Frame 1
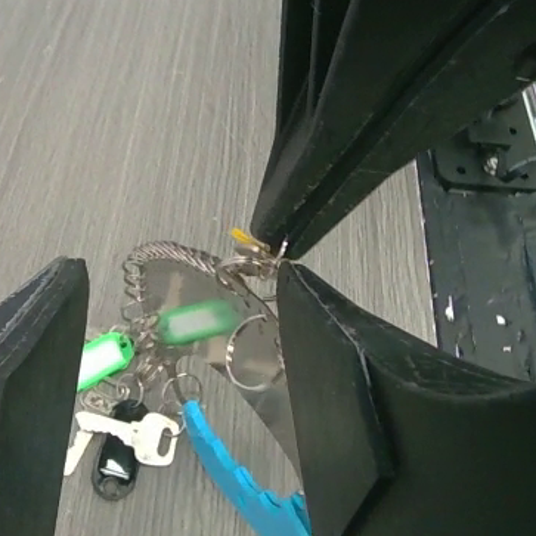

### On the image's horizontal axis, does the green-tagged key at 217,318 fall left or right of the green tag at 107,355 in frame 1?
right

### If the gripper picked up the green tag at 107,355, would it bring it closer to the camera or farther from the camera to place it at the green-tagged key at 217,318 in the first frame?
closer

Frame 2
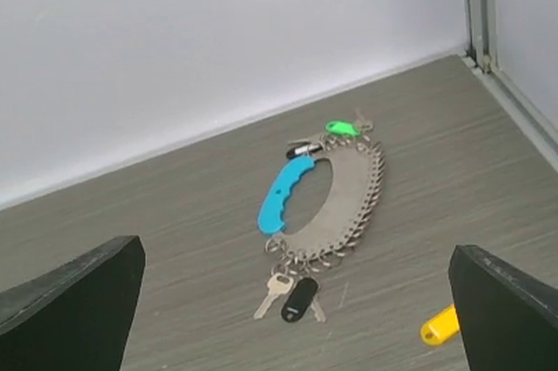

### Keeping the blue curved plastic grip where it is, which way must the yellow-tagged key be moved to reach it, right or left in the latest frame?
left

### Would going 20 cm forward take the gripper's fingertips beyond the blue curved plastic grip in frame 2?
no

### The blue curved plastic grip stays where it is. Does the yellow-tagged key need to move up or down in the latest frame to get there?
up

